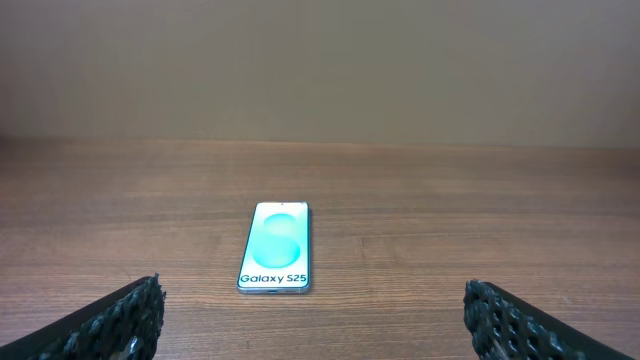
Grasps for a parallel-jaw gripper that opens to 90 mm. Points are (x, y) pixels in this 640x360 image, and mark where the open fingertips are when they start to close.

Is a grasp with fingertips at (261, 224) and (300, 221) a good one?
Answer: No

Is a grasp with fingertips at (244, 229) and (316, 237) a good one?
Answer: Yes

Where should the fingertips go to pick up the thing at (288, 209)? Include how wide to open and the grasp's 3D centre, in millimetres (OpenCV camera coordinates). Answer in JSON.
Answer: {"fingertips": [[238, 243], [318, 244]], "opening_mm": 90, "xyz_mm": [-47, 70, 365]}

